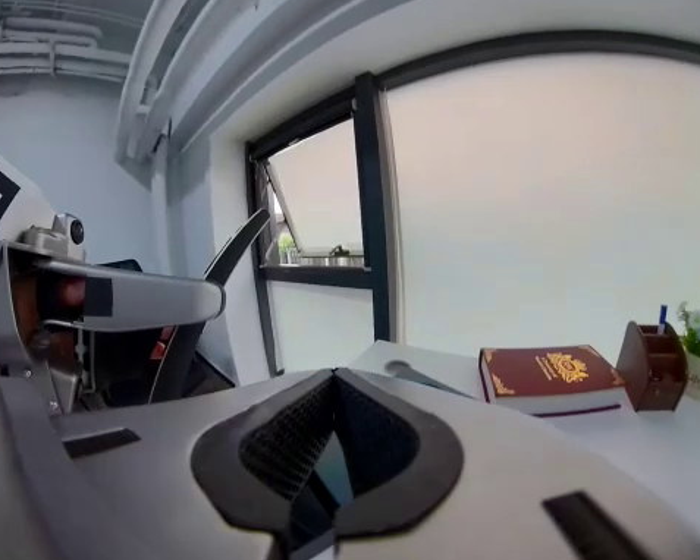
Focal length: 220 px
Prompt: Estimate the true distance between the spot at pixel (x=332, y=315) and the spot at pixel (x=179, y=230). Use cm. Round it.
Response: Around 150 cm

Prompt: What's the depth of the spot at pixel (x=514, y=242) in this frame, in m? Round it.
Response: Around 0.67 m

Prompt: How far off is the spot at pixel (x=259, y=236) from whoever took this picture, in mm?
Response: Around 1364 mm

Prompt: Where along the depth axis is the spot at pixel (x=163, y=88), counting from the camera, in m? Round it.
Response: Around 0.68 m

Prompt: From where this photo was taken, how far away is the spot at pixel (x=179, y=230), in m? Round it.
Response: Around 1.54 m

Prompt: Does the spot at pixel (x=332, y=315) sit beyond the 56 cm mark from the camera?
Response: Yes

